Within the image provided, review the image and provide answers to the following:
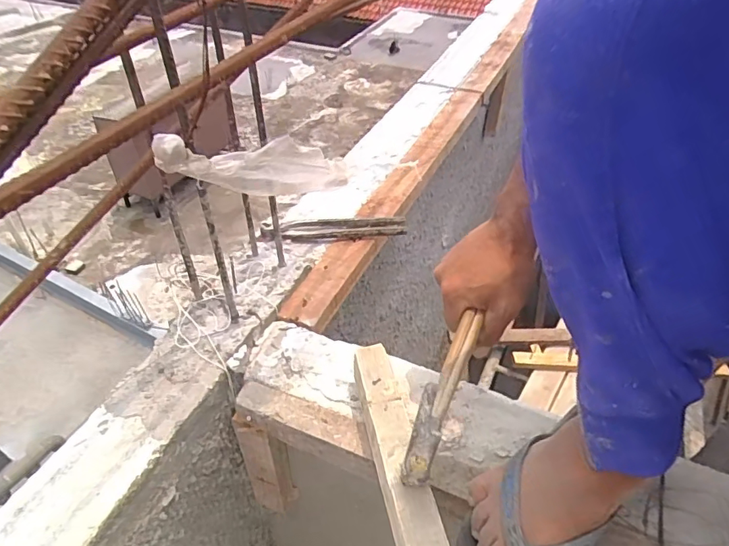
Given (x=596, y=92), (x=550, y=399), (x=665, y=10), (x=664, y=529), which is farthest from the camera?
(x=550, y=399)

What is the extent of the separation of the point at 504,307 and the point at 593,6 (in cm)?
30.9

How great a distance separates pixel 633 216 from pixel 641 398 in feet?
0.577

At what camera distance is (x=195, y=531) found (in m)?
0.621

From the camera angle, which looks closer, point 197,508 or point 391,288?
point 197,508

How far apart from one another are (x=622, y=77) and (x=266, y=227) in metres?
0.600

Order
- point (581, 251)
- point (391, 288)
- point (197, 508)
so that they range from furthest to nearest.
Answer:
point (391, 288), point (197, 508), point (581, 251)

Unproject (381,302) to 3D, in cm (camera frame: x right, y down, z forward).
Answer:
(3.4, 6.3, 108.5)

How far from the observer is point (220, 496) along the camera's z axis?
65.3cm

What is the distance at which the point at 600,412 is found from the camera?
40.3 cm

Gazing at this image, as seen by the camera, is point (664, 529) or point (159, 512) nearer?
point (664, 529)

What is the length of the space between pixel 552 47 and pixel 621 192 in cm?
7.4

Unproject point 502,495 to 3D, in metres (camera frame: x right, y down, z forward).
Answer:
(0.121, 0.197, 0.455)

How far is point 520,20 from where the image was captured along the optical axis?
142.3 centimetres

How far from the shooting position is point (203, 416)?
560 mm

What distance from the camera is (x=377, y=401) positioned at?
501 mm

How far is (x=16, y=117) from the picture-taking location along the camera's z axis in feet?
0.701

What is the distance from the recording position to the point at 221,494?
653 millimetres

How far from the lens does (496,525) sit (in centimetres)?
44.4

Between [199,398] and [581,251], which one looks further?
[199,398]

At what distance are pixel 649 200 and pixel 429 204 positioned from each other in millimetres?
983

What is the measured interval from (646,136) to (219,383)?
0.486m

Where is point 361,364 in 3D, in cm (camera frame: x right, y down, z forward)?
(-0.4, 9.7, 53.0)
